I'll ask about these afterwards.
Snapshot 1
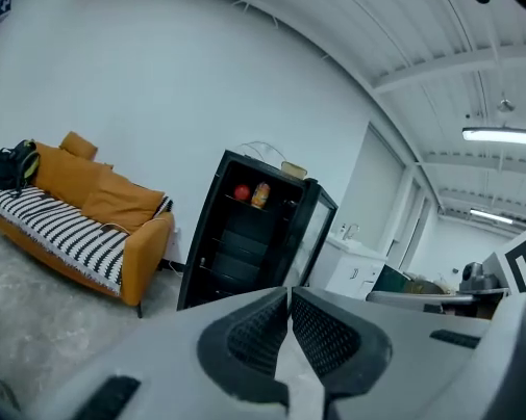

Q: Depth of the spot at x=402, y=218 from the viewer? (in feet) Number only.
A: 8.7
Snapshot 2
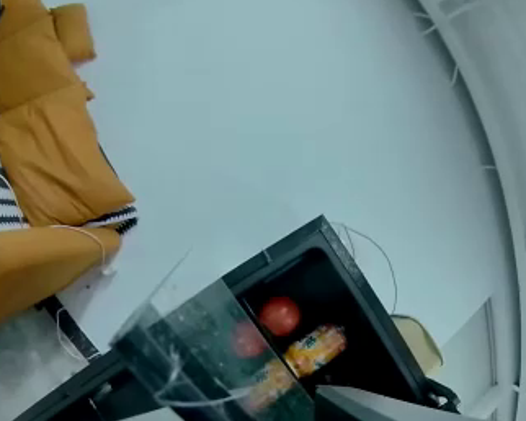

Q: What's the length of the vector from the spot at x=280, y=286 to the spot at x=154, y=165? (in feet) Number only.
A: 2.6
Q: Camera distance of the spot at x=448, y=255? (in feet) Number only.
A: 4.2
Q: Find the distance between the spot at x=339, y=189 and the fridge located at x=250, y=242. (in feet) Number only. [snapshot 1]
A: 4.2
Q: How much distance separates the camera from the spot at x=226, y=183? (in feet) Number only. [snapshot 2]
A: 3.4
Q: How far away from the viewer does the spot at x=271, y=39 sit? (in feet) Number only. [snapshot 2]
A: 3.7
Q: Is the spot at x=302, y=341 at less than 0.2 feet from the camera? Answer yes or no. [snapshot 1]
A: No.
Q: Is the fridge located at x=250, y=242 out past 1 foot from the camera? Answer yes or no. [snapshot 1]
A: Yes.
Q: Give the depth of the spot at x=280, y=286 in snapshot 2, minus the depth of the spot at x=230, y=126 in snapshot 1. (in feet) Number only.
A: -2.6
